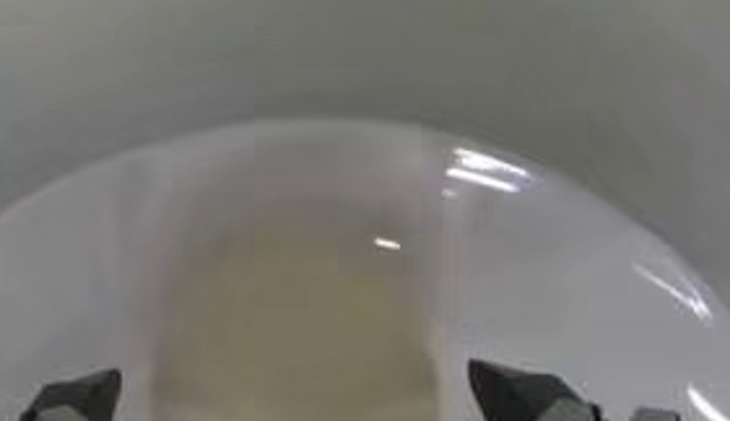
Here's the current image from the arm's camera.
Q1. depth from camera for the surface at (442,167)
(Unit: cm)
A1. 23.5 cm

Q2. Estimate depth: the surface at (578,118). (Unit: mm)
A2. 274 mm

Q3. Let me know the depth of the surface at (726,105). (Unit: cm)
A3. 28.6 cm

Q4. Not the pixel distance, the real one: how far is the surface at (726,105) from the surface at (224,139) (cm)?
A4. 16.5 cm

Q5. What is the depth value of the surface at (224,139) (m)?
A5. 0.219 m

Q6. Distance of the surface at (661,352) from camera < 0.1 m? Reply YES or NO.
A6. NO

